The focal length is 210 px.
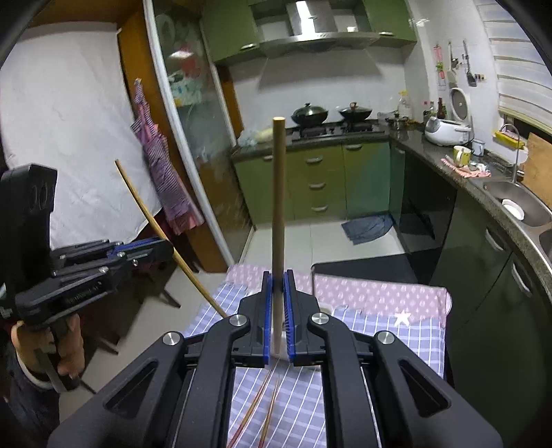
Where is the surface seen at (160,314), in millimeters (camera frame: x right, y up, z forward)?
(-924, -700, 1439)

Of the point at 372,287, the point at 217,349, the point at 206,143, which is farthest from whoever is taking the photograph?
the point at 206,143

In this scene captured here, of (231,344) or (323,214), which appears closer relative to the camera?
(231,344)

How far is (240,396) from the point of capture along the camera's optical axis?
0.322m

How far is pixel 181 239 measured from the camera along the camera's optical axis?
1595 millimetres

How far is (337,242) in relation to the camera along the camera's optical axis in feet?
5.720

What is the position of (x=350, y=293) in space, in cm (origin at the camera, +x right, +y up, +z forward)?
(18.5, -16.1, 48.0)

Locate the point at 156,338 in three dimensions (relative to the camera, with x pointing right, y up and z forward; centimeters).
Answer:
(-87.9, -82.8, 124.2)

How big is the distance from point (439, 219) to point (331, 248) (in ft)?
3.119

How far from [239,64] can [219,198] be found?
1400 millimetres

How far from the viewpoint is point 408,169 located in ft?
3.796

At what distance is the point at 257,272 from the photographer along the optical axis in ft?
2.021

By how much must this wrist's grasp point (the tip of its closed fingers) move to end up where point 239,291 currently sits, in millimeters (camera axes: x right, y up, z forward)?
(-97, -141, 441)

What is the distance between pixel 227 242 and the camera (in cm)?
153.3

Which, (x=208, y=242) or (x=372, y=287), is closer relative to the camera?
(x=372, y=287)

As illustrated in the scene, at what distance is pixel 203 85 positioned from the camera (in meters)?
1.281

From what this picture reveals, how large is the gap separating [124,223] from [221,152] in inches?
36.33

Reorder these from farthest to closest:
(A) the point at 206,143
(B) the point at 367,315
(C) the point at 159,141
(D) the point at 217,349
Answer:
(A) the point at 206,143 → (C) the point at 159,141 → (B) the point at 367,315 → (D) the point at 217,349

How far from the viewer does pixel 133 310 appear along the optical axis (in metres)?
1.499

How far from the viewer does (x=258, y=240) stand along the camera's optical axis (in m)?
1.990

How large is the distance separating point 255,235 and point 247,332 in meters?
2.001

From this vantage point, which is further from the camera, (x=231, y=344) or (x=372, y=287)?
(x=372, y=287)

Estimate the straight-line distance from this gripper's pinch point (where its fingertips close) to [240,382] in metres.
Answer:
0.364

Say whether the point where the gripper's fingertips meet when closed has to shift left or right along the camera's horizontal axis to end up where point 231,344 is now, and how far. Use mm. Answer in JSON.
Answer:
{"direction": "left", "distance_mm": 17}

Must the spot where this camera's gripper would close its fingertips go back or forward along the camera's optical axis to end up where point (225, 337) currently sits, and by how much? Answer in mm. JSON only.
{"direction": "back", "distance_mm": 59}

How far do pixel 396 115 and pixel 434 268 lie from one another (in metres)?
1.311

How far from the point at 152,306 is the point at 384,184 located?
2.247 m
